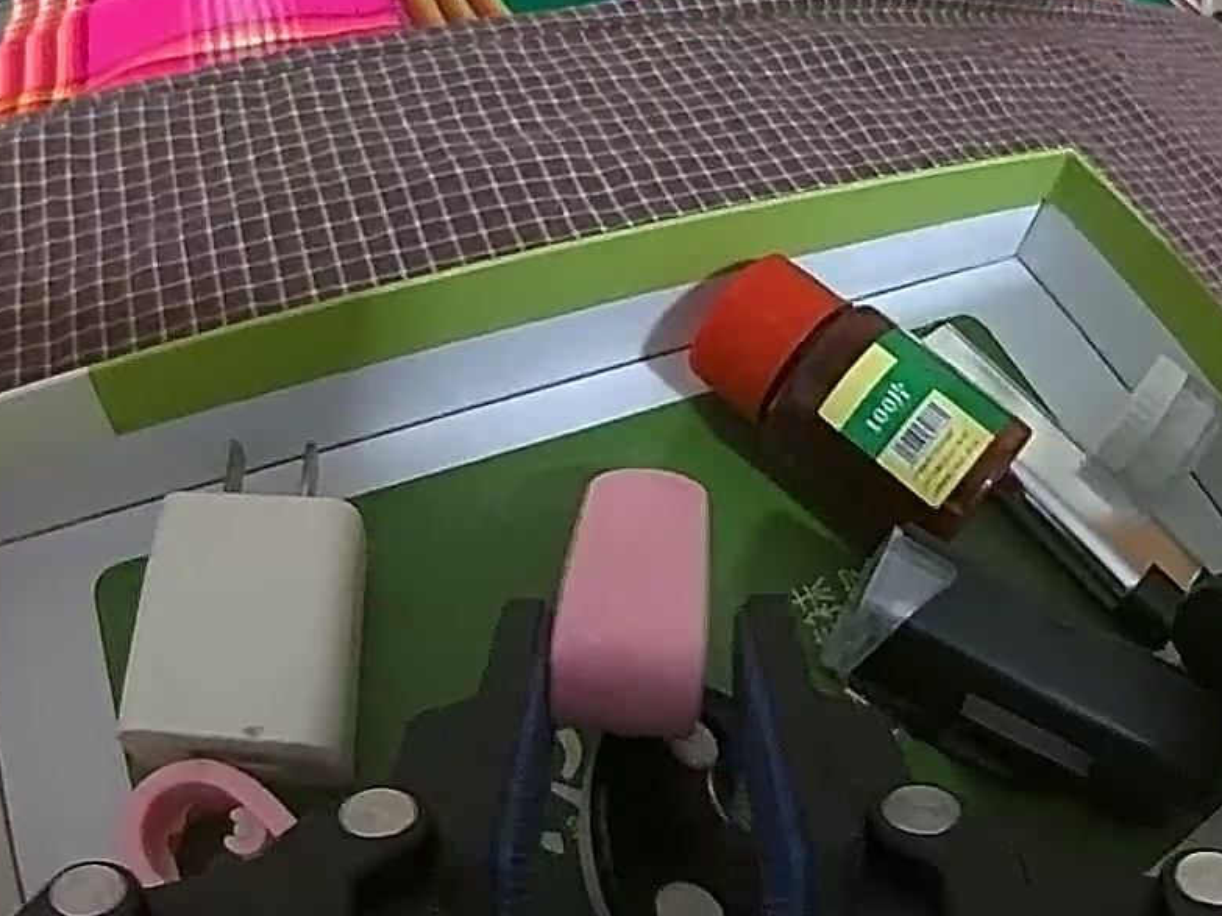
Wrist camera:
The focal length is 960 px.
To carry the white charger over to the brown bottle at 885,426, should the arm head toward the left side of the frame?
no
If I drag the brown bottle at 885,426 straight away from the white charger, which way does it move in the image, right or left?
right
